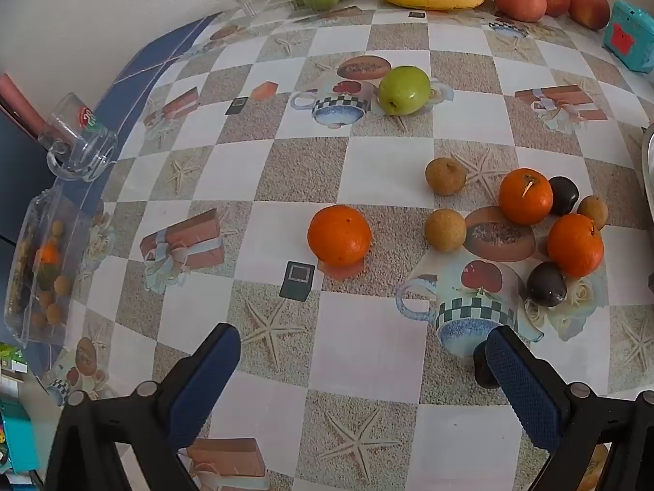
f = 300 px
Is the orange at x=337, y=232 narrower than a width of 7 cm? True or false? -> true
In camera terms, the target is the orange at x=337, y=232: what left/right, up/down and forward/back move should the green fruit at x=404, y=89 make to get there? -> left: 4.5 cm, then down: 10.7 cm, then back: 3.4 cm
